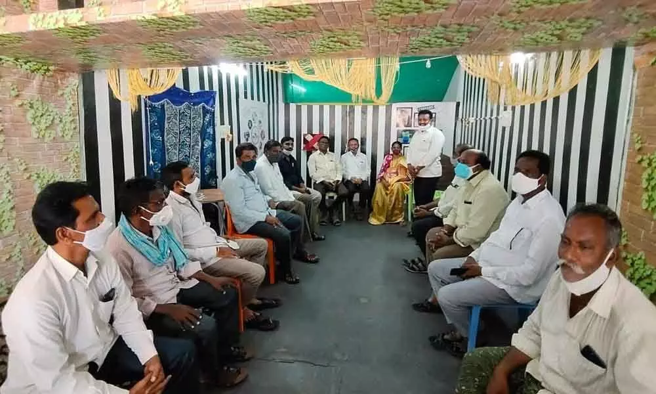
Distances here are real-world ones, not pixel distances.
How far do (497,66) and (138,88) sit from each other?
8.93ft

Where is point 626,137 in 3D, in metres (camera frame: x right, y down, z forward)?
(1.56, -0.31, 2.07)

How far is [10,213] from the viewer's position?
7.32 ft

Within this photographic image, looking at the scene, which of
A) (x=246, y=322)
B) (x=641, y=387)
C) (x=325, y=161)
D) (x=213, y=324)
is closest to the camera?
(x=641, y=387)

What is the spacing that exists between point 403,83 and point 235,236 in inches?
177

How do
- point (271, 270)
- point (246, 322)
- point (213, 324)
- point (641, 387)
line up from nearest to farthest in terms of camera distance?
point (641, 387)
point (213, 324)
point (246, 322)
point (271, 270)

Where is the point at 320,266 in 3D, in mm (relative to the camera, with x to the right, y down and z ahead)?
(-80, 739, 4191)

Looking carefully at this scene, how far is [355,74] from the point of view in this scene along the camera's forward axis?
3.50 m

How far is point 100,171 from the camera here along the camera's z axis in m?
3.16

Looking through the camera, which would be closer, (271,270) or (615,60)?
(615,60)

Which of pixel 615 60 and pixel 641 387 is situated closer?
pixel 641 387

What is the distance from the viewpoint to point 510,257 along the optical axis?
7.98ft

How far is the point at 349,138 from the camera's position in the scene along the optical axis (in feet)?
23.1

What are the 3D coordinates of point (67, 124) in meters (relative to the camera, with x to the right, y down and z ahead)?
(-1.70, -0.47, 2.60)

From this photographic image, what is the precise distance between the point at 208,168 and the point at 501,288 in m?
3.81

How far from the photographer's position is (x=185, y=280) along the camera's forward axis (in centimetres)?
244

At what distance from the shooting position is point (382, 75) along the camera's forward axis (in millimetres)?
4262

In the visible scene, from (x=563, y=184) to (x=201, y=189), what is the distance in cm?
380

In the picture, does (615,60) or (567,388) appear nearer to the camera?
(567,388)

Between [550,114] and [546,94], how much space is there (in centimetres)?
50

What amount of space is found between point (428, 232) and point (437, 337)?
128 cm

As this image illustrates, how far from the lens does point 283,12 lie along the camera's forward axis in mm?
1422

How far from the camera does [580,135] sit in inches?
110
